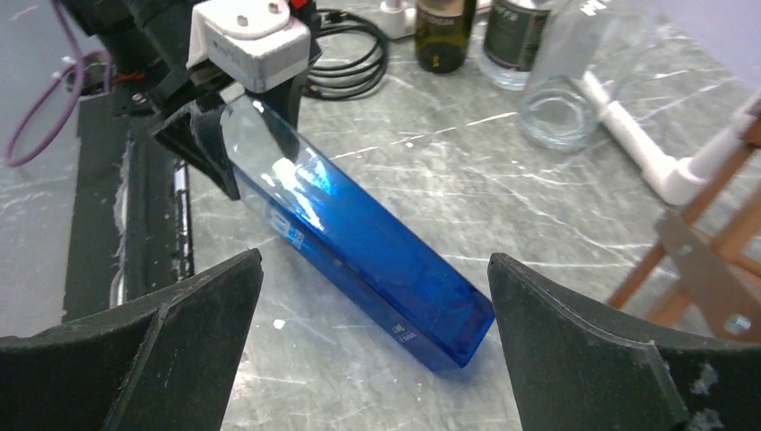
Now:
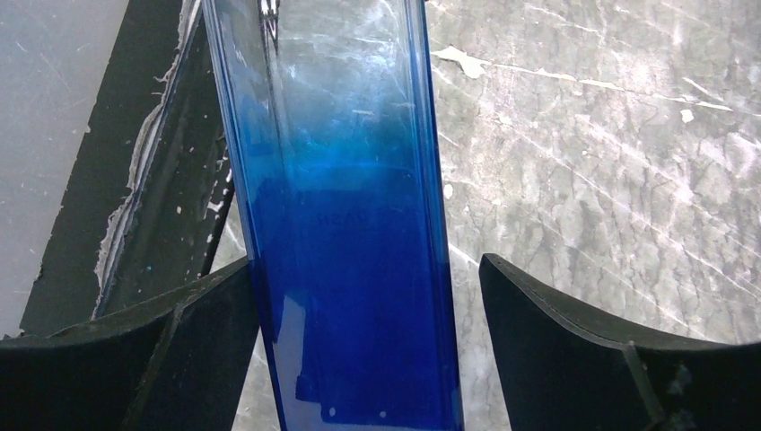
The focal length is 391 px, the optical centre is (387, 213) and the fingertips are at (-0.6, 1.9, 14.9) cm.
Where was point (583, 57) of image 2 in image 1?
[353, 143]
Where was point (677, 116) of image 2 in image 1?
[405, 146]
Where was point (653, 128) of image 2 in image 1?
[400, 155]
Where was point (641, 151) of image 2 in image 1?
[400, 166]
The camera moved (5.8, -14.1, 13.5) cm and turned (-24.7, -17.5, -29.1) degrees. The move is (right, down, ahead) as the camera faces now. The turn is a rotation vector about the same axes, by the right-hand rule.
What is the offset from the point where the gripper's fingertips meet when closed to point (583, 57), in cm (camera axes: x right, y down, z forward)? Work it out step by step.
In image 1: (353, 143)
Lens distortion: small
With the camera's turn undone = (353, 143) rotated by (24.7, 17.5, 29.1) degrees = (575, -35)
Parallax in y = -35 - 57 = -92 px
Pixels from centre = -35 - 213 = -248 px
Depth = (focal length · move down - pixels from centre · move ahead) / parallax = (391 · (-14.1) - (-248) · 13.5) / (-92) = (-5513.1 - (-3348)) / (-92) = -2165.1 / (-92) = 23.5 cm
Right of the camera ≈ 11.9 cm
Down from the camera ≈ -9.5 cm
Offset = (right, down, depth) - fingertips = (11.9, -9.5, 23.5) - (-0.6, 1.9, 14.9) = (12.5, -11.4, 8.6) cm
Between the fingers? no
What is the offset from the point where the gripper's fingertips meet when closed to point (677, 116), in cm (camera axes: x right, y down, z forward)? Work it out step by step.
In image 1: (405, 146)
Lens distortion: small
With the camera's turn undone = (405, 146) rotated by (24.7, 17.5, 29.1) degrees = (633, -3)
Parallax in y = -3 - 116 = -119 px
Pixels from centre = -3 - 213 = -216 px
Depth = (focal length · move down - pixels from centre · move ahead) / parallax = (391 · (-14.1) - (-216) · 13.5) / (-119) = (-5513.1 - (-2916)) / (-119) = -2597.1 / (-119) = 21.8 cm
Right of the camera ≈ 16.4 cm
Down from the camera ≈ -5.5 cm
Offset = (right, down, depth) - fingertips = (16.4, -5.5, 21.8) - (-0.6, 1.9, 14.9) = (17.0, -7.4, 6.9) cm
Between the fingers? no
